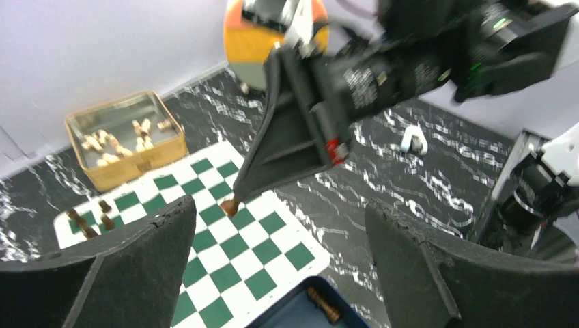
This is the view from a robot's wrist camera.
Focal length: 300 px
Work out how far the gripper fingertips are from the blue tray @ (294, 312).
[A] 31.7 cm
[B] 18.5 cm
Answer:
[A] 31.7 cm
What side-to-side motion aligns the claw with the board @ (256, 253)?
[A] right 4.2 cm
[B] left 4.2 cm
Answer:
[B] left 4.2 cm
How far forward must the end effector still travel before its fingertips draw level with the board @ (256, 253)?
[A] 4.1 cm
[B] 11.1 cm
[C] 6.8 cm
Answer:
[B] 11.1 cm
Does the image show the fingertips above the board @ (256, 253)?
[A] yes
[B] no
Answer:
[A] yes
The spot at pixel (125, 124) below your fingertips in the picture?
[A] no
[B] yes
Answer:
[A] no
